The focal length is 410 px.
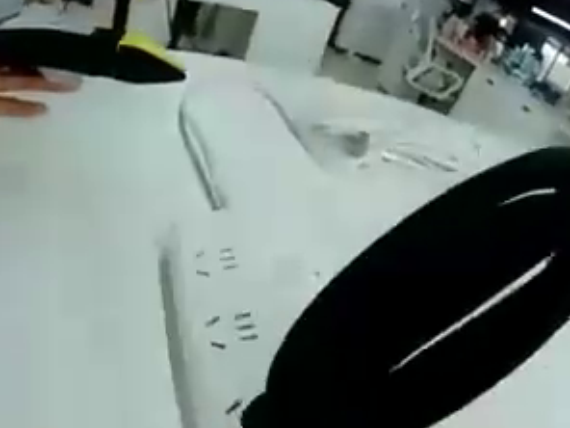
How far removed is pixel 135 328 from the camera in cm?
19.8

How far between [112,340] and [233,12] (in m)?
2.010

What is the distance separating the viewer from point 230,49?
6.661ft

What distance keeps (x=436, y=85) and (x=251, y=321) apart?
10.248 ft

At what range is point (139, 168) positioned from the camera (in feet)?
1.029

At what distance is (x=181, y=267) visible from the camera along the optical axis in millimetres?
215

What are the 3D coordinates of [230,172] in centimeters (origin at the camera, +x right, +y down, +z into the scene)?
(-4.6, -3.5, 34.0)

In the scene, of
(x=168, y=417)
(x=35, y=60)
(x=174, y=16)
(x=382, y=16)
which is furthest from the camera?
(x=382, y=16)

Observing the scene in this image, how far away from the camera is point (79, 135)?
33.1cm

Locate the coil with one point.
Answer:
[459, 307]

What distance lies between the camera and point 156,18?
174.2 cm

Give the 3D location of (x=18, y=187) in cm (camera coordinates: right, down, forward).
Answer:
(-19.7, -2.8, 25.7)

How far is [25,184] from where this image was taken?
26.3cm

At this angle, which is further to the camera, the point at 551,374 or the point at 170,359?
the point at 551,374

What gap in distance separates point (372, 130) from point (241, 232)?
0.258m

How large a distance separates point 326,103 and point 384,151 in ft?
0.518

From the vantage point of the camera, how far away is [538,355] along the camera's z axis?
0.912ft

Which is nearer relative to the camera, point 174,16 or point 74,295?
point 74,295
